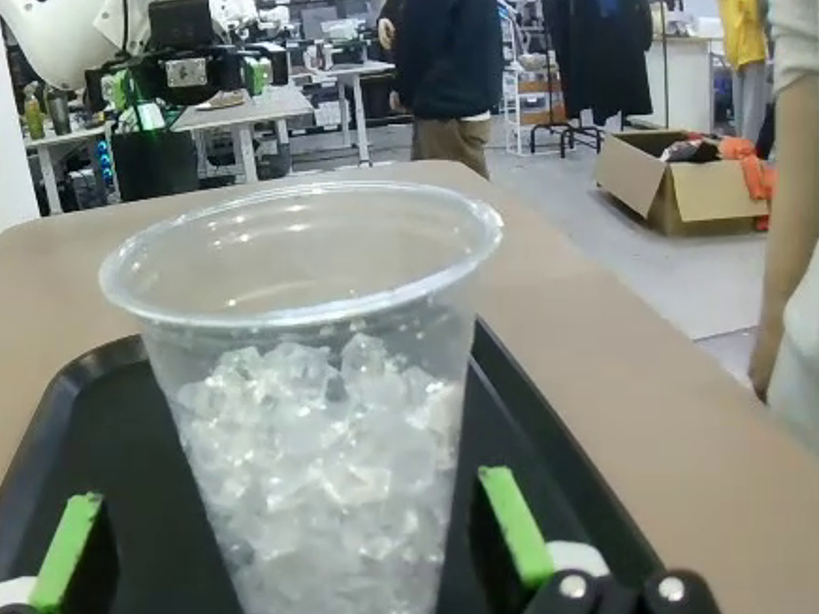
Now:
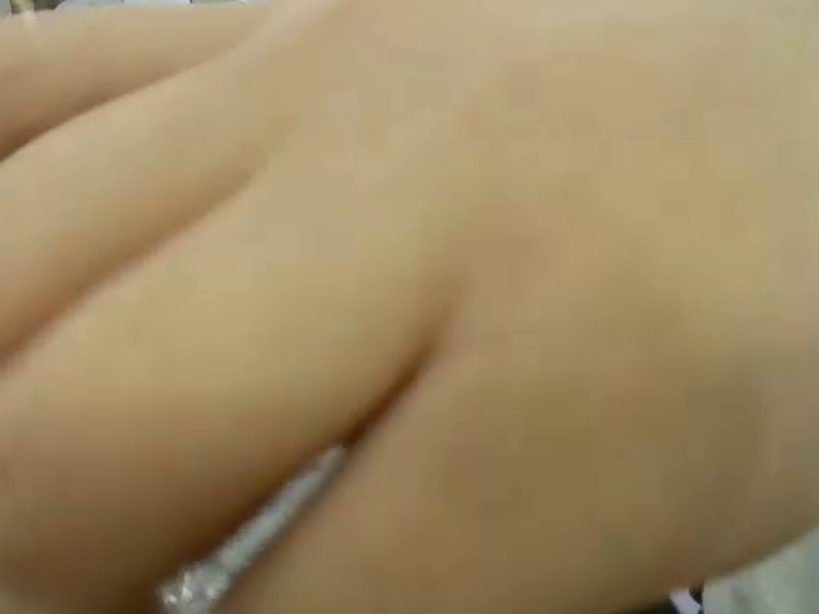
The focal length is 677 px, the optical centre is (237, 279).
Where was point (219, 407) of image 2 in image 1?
out of view
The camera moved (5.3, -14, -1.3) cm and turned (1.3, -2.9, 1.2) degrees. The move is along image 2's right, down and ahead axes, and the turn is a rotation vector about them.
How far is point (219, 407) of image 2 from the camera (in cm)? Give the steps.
Match in image 1: out of view, so can't triangulate
Estimated depth ≈ 5.5 cm
